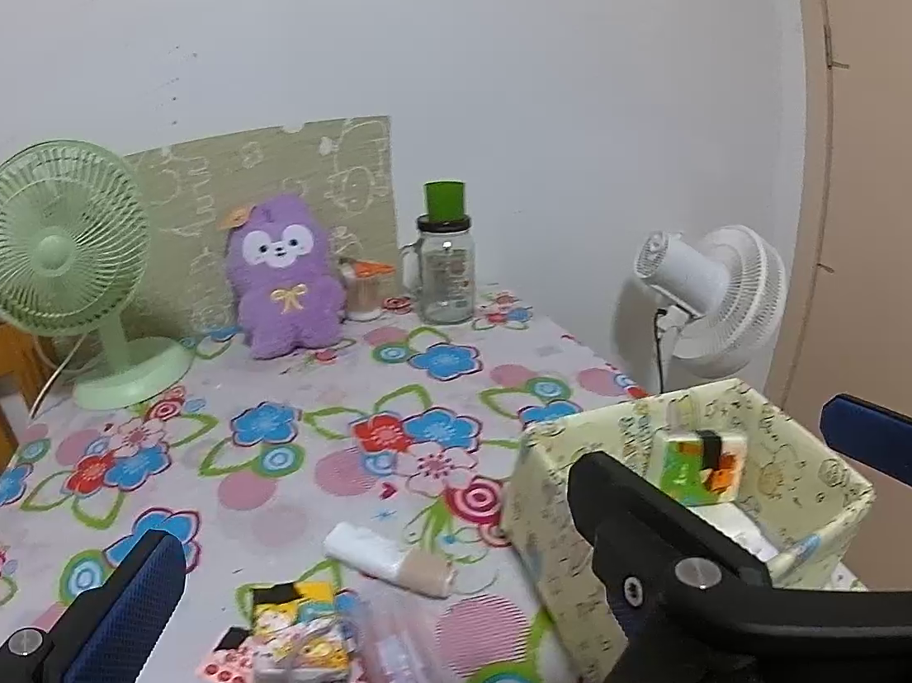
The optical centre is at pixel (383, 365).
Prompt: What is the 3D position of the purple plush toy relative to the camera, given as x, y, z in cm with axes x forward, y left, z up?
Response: 61.6, 14.2, 16.1

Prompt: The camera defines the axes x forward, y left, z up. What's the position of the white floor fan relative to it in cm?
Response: 72.7, -55.8, 17.4

